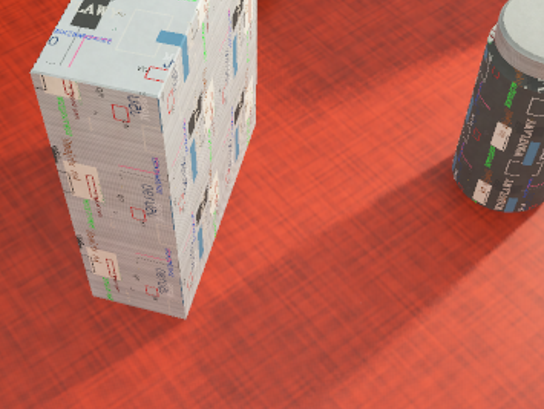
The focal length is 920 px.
Find the depth of the spot at pixel (108,163).
[A] 42.5cm
[B] 70.7cm
[C] 117.6cm
[D] 195.8cm
-> A
How far back from the lens is the spot at pixel (146,49)?
[A] 25.7cm
[B] 39.3cm
[C] 11.0cm
[D] 16.8cm
-> B
Give me the range from the camera to the box located at (157,83).
[A] 38.1cm
[B] 18.2cm
-> A
Which is nearest the camera out of the jar located at (530,97) and the spot at pixel (141,103)?
[A] the jar located at (530,97)
[B] the spot at pixel (141,103)
-> B
Depth of the spot at pixel (213,97) from the viewer?
[A] 164.8cm
[B] 47.8cm
[C] 306.0cm
[D] 88.7cm
-> B
Depth to the spot at pixel (204,147), please.
[A] 229.6cm
[B] 48.2cm
[C] 501.0cm
[D] 105.3cm
-> B
Camera-to-spot at pixel (215,120) range?
[A] 31.2cm
[B] 49.4cm
[C] 78.0cm
-> B
